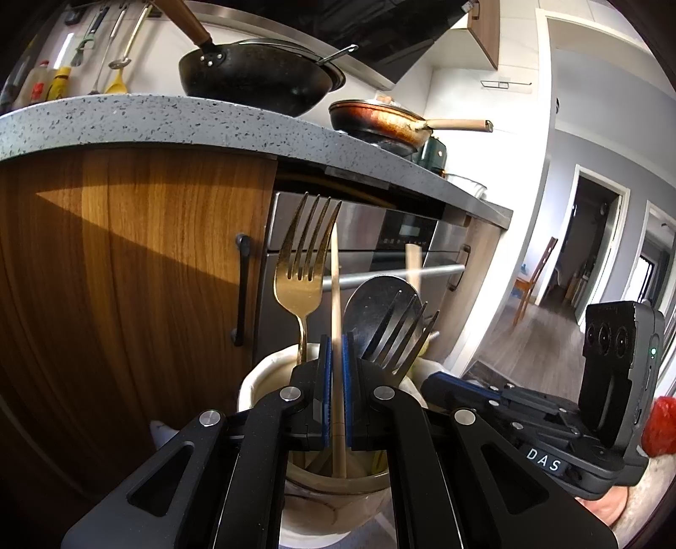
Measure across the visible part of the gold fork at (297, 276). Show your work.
True size ~ 2.5 cm
Edge pixels: (275, 272), (322, 282)
Size in pixels = sqrt((322 - 275)**2 + (282 - 272)**2) = 48 px
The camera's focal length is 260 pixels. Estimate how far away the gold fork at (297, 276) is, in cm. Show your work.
Depth = focal length * true size / size in pixels = 260 * 2.5 / 48 = 13.5 cm
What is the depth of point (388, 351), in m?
0.117
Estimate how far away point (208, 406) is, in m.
0.344
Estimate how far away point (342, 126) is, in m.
0.646
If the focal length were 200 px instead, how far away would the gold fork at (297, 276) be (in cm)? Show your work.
Depth = focal length * true size / size in pixels = 200 * 2.5 / 48 = 10.4 cm
